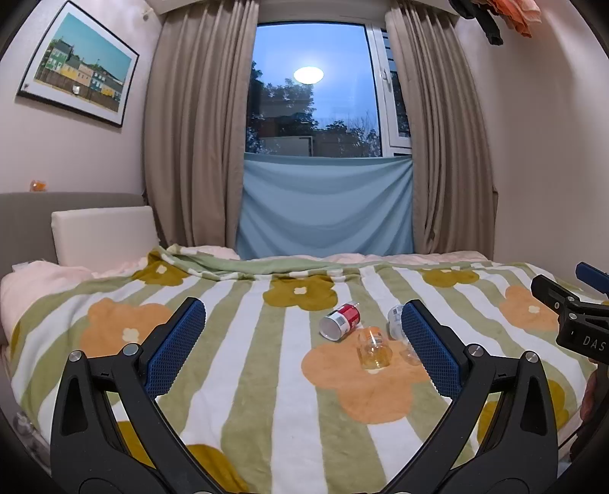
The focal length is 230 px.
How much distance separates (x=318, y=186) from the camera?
4.432ft

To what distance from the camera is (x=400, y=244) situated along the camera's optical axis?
58.06 inches

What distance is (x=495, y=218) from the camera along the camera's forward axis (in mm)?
1195

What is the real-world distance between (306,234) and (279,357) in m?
0.960

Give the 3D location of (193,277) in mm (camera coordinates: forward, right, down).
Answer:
(810, -413, 161)

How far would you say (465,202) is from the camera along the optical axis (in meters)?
1.299

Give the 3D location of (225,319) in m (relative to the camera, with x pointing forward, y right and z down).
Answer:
(0.597, -0.216, 0.236)

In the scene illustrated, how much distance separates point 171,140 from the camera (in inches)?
42.38

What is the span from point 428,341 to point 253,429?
332 millimetres

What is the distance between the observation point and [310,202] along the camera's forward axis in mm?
1357

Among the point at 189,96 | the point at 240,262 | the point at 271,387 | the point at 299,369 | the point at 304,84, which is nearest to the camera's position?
the point at 271,387

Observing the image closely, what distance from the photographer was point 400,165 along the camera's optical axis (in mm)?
1398

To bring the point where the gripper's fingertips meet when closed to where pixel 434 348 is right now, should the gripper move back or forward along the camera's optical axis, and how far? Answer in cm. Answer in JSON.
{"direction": "back", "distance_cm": 6.0}

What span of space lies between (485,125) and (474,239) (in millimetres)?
826

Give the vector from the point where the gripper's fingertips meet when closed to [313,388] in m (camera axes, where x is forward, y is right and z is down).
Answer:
(0.234, 0.019, 0.247)

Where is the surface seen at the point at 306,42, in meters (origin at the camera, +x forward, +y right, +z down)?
(1.317, 0.023, -1.438)

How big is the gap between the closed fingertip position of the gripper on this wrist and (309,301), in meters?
0.619

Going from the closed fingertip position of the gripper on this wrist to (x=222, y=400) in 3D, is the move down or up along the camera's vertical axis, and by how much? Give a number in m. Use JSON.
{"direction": "down", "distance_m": 0.253}

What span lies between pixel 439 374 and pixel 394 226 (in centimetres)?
151.3

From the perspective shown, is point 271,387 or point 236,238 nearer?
point 271,387

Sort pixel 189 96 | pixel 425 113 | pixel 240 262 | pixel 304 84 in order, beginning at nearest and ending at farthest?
pixel 240 262 → pixel 189 96 → pixel 425 113 → pixel 304 84

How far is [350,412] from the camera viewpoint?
0.296m

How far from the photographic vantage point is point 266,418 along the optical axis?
0.283 metres

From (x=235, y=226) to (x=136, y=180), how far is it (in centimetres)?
66.8

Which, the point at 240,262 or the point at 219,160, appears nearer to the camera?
the point at 240,262

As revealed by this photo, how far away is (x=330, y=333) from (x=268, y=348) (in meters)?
0.150

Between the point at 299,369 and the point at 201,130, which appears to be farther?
the point at 201,130
